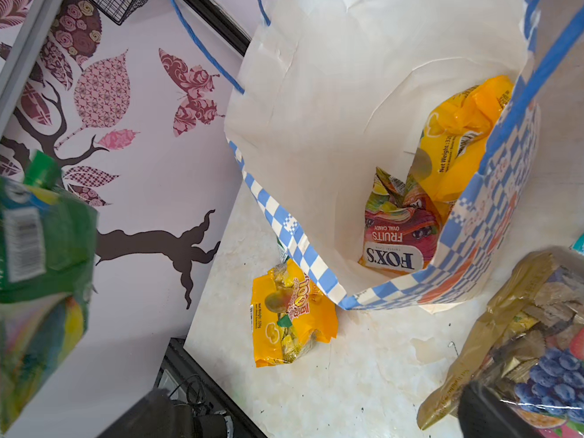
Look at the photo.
approach-axis distance from the jaw tips to the green packet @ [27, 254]: 7.9 centimetres
the bag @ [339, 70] left-right relation to gripper: Right
pre-approach end effector alignment for the green packet: Left: 16.2 centimetres, up: 0.4 centimetres
